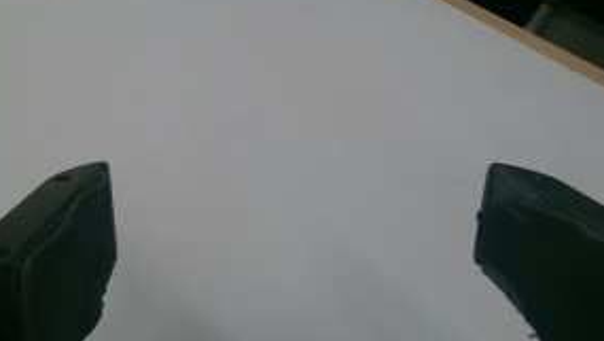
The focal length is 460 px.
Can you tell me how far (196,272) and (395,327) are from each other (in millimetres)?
67

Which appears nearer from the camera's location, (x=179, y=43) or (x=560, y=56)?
(x=179, y=43)

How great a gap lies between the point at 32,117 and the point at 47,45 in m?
0.052

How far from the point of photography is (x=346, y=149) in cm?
21.2

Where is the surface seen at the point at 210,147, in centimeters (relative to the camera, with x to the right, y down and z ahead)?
(-3.8, -1.0, 18.7)

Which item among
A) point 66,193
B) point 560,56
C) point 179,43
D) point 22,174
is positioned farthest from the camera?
point 560,56

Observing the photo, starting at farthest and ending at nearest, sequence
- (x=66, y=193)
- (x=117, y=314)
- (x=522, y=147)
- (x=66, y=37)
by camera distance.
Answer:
(x=522, y=147) → (x=66, y=37) → (x=117, y=314) → (x=66, y=193)

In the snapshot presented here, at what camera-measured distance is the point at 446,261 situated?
181 millimetres

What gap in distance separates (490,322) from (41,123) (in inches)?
7.05

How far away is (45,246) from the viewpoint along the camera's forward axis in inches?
2.56

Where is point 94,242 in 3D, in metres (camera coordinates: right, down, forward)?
(-0.039, 0.014, 0.083)

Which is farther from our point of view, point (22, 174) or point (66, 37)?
point (66, 37)

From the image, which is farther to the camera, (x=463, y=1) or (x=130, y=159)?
(x=463, y=1)

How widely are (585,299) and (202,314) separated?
0.097 metres

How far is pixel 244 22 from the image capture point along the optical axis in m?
0.271

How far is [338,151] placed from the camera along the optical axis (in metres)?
0.209

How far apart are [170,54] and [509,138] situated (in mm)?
186

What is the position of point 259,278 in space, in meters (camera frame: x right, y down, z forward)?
(-0.014, 0.035, 0.151)

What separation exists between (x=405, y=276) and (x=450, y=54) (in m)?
0.197

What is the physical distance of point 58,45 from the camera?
0.204m

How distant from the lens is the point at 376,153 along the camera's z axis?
0.216m

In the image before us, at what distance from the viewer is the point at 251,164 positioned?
0.614 feet

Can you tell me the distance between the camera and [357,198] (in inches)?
7.53
